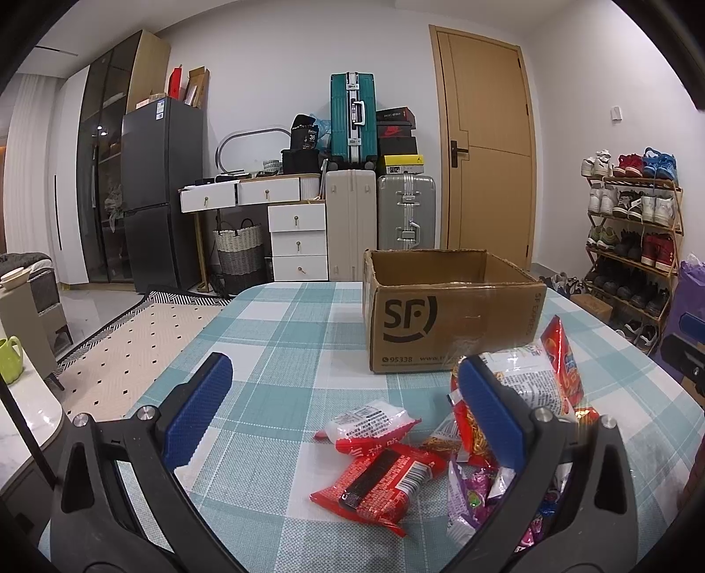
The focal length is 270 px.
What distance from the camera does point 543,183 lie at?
8.273ft

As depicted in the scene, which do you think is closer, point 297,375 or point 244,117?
point 297,375

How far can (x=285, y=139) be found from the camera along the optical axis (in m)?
2.322

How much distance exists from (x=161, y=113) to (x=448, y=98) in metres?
2.745

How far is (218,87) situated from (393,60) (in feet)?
6.068

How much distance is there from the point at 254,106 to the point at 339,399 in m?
2.795

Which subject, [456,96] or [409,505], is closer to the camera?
[409,505]

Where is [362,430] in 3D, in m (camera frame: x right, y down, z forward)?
(0.013, 0.121, 0.190)

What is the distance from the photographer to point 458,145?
8.040ft

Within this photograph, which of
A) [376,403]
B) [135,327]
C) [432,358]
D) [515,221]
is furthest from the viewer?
[515,221]

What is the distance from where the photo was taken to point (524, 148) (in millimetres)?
2452

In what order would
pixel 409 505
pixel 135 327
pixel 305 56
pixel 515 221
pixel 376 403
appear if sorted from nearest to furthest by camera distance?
pixel 409 505 → pixel 376 403 → pixel 135 327 → pixel 305 56 → pixel 515 221

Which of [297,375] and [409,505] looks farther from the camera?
[297,375]

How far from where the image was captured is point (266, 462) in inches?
7.82

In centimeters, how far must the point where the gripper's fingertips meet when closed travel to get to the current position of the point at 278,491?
15.9

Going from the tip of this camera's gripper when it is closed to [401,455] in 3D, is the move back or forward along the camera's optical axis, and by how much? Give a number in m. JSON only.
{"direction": "forward", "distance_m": 0.053}

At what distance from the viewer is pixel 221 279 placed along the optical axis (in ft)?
7.357

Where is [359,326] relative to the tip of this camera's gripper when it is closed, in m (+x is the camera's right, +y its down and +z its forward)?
(0.025, 0.050, 0.329)

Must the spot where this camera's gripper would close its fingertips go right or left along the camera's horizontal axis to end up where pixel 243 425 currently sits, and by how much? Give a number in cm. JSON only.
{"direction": "left", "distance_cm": 10.7}

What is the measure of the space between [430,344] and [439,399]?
7.0cm

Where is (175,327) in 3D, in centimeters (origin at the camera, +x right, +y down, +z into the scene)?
(-114.6, 34.0, 155.3)

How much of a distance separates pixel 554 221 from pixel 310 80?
305.8 cm

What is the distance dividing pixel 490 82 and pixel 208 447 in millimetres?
3636

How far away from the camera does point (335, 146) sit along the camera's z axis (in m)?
1.919

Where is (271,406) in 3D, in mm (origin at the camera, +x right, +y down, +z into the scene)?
(-83, 146, 273)

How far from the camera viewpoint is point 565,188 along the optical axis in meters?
2.112

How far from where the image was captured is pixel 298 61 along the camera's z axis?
208.3cm
